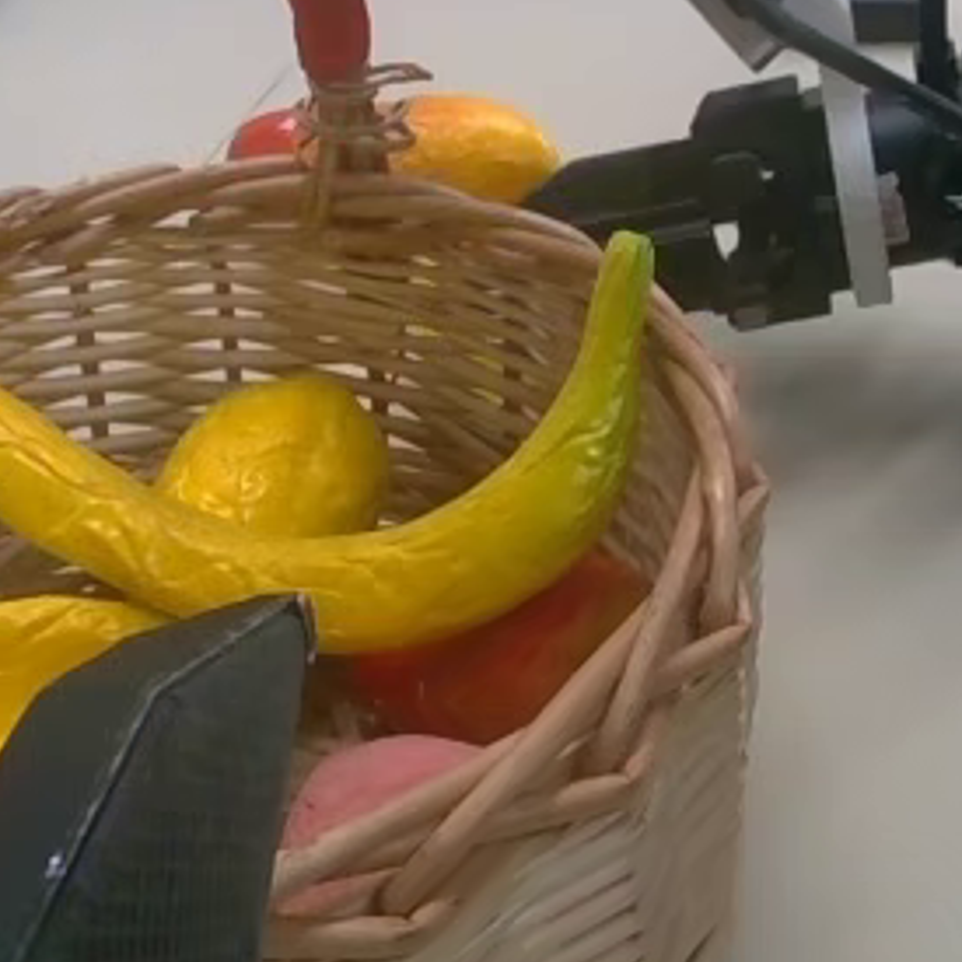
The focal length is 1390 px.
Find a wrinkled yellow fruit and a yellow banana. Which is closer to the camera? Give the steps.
Wrinkled yellow fruit: at (288, 460), depth ≈ 29.0 cm
Yellow banana: at (397, 585), depth ≈ 23.8 cm
Comparison: 23.8 < 29.0
Closer to the camera: yellow banana
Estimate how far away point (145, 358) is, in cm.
30.0
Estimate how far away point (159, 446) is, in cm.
31.0
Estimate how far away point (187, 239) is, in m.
0.292
